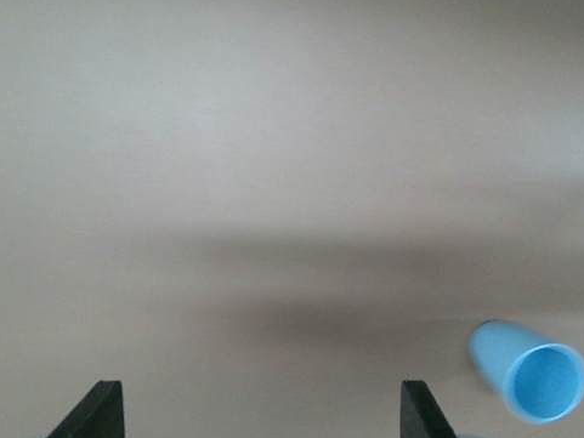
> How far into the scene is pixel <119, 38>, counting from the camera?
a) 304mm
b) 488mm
b)
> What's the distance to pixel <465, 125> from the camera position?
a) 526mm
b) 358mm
a)
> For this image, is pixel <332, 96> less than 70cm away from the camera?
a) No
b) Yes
b)
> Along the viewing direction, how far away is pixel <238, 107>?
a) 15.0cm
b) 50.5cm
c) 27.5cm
b)
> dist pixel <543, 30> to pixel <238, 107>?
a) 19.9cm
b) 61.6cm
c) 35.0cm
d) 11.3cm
c)
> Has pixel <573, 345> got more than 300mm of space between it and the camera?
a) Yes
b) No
a)
